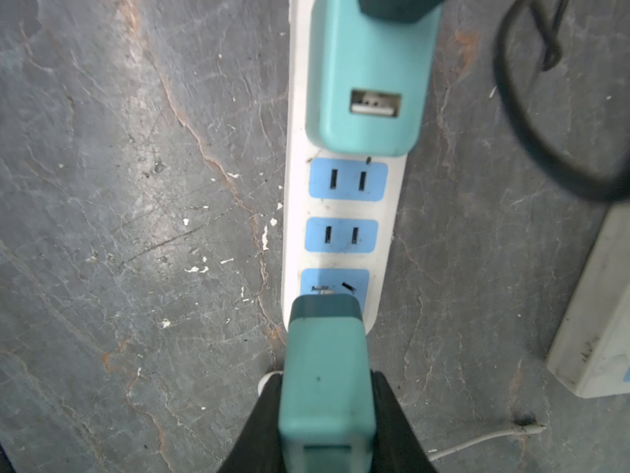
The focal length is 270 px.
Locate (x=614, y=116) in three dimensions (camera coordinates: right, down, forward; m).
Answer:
(0.173, -0.065, 0.145)

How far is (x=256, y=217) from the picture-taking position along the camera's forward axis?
5.70 inches

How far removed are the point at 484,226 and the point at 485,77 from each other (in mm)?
79

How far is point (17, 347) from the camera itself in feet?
0.518

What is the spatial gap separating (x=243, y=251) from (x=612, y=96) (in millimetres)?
222

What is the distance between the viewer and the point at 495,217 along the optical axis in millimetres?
160

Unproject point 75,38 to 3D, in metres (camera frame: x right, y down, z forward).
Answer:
(-0.097, -0.075, 0.111)

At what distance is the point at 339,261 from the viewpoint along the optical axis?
124mm

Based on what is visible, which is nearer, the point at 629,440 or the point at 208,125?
the point at 208,125

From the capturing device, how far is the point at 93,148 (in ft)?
0.411

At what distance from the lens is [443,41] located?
123mm

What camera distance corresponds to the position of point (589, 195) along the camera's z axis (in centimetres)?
16.2

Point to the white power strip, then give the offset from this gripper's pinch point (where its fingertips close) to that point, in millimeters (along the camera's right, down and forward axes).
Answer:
(294, 213), offset (-11, -59, 21)

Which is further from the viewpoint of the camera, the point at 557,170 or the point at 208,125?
the point at 557,170

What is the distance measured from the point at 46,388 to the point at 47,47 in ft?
0.588

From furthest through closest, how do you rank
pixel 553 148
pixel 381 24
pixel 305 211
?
pixel 553 148 → pixel 305 211 → pixel 381 24

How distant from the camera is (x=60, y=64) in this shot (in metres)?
0.113

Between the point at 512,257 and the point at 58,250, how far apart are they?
26.6 cm
